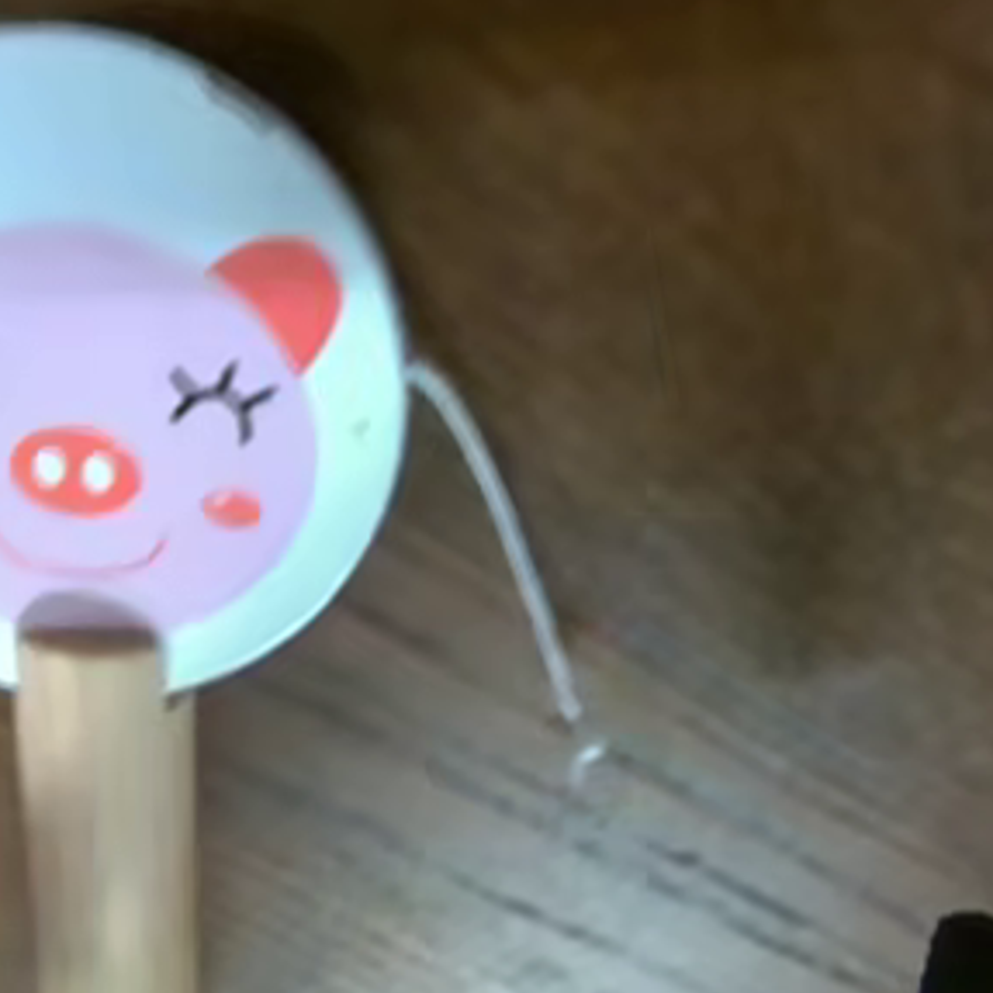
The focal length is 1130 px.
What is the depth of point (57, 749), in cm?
9.3
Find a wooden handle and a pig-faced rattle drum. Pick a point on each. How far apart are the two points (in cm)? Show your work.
Wooden handle: pixel (105, 894), depth ≈ 9.9 cm
Pig-faced rattle drum: pixel (67, 410), depth ≈ 8.3 cm
Difference across the image ≈ 4.0 cm
Depth difference = 9.9 - 8.3 = 1.6 cm
Straight-line distance = √(difference across the image² + depth difference²) = √(4.0² + 1.6²) = 4.3 cm
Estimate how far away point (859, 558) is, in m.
0.104
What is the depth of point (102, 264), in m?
0.079
